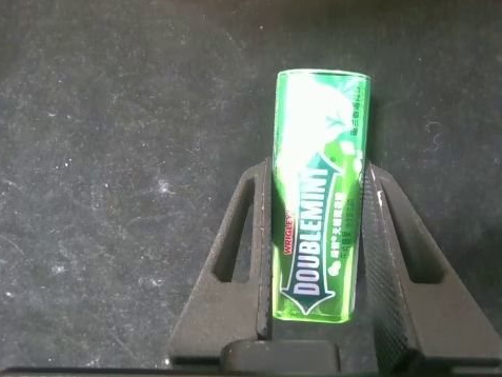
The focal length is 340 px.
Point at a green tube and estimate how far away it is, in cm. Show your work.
Pixel: (323, 96)
Edges: (306, 320), (324, 71)
Span in pixels = sqrt((324 - 306)^2 + (320 - 71)^2) = 250 px
True span ≈ 7.9 cm
Distance from the camera = focal length * true span / span in pixels = 340 * 7.9 / 250 = 10.7 cm
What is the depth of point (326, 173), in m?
0.107
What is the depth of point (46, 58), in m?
0.123
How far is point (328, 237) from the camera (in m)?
0.109
